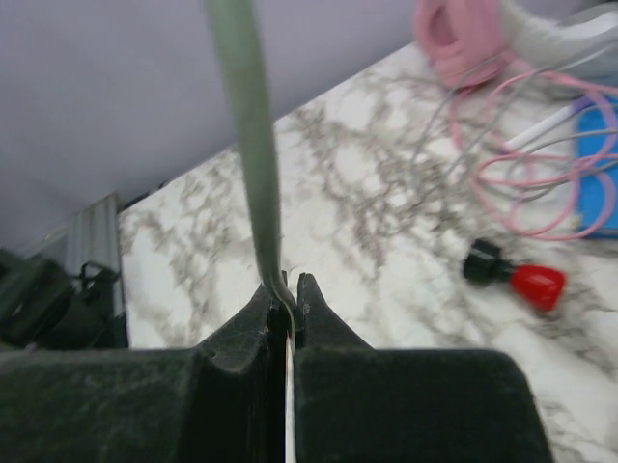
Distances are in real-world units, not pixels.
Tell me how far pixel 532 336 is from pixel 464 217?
138mm

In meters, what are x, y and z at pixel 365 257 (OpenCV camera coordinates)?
(0.058, 0.025, 0.410)

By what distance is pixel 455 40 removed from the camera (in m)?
0.546

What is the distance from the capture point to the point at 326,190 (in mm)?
495

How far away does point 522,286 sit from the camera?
1.013 ft

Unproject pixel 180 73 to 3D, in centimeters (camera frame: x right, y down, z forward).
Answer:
(-20.8, -25.4, 59.4)

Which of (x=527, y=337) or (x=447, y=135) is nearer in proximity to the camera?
(x=527, y=337)

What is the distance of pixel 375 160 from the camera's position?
50.0cm

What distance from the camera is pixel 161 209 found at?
1.951 feet

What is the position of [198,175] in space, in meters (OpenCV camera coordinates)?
(-0.187, -0.097, 0.621)

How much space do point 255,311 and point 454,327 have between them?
276 mm

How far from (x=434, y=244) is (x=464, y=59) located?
24.4 cm

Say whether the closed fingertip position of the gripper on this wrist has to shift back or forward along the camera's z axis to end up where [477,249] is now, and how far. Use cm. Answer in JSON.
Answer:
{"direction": "forward", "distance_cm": 17.9}

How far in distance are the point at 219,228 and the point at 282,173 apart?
12.0 cm

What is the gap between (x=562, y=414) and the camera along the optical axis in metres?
0.269

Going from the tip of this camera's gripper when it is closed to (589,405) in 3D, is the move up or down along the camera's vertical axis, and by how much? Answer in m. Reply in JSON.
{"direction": "down", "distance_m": 0.103}

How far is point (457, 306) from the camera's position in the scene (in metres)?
0.343

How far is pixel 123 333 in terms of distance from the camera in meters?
0.460

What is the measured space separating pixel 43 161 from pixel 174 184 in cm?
20.2

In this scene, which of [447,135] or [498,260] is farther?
[447,135]

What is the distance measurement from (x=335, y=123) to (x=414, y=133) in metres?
0.130

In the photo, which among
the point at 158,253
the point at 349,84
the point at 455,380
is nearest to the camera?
the point at 455,380

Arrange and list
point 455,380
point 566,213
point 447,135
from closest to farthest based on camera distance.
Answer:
point 455,380, point 566,213, point 447,135

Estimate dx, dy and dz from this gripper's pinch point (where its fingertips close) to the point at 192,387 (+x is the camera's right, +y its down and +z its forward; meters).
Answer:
(-0.005, -0.005, -0.114)

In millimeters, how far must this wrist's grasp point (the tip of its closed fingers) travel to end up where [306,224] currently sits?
322

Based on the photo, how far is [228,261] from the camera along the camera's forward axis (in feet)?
1.559

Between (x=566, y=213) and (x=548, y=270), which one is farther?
(x=566, y=213)
